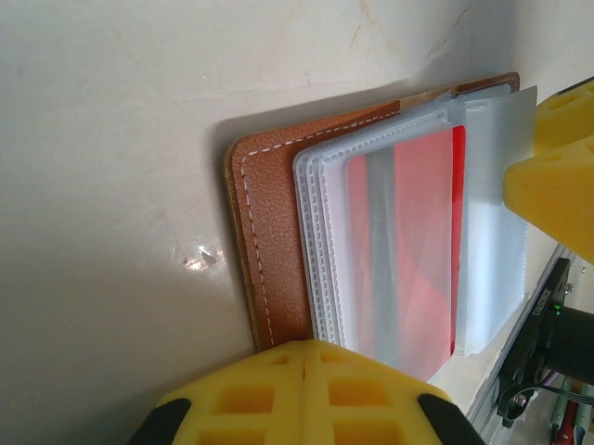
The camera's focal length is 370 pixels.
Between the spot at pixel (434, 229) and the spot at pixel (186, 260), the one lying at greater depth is the spot at pixel (434, 229).
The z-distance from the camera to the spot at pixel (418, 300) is 11 centimeters.
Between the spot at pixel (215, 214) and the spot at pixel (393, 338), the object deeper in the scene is the spot at pixel (393, 338).
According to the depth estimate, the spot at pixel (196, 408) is 6 centimeters from the camera.
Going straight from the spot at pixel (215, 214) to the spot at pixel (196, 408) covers 3 centimeters.
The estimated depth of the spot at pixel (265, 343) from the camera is 8 centimeters.
